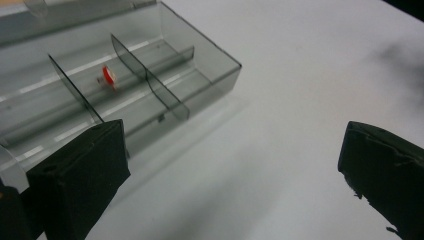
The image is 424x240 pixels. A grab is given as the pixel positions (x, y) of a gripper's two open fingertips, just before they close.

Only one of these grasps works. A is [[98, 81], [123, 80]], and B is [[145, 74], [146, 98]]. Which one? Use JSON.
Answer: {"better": "A", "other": "misses"}

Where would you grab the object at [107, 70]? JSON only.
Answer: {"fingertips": [[93, 82], [128, 82]]}

